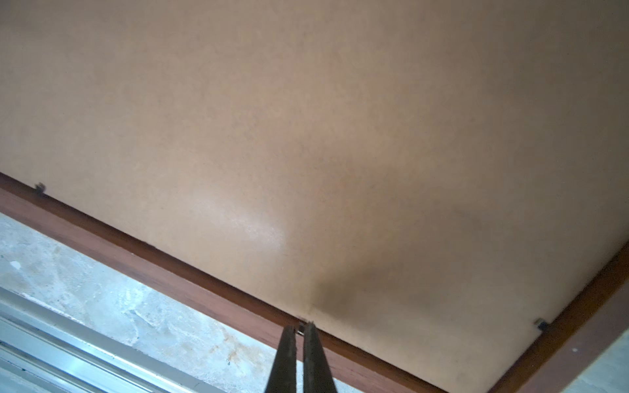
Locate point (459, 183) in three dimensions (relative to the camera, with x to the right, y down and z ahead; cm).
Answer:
(6.5, -1.0, 9.1)

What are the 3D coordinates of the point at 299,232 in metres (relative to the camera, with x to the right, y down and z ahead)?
(-0.002, 0.010, 0.109)

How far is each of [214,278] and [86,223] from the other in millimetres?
78

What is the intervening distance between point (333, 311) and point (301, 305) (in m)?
0.017

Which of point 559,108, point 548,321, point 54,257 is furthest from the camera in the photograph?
point 54,257

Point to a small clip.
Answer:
(301, 325)

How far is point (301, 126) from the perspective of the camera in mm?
94

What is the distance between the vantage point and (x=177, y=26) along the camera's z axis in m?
0.091

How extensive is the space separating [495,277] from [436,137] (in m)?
0.067

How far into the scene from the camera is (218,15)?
0.088 m

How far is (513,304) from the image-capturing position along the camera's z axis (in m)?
0.103

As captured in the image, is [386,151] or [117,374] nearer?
[386,151]

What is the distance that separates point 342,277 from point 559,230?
0.303 ft

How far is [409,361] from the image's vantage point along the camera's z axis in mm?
119

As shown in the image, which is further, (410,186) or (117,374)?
(117,374)

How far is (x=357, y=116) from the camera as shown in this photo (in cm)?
9.0

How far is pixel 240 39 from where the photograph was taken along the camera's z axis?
3.48 inches

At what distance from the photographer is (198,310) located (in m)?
0.122
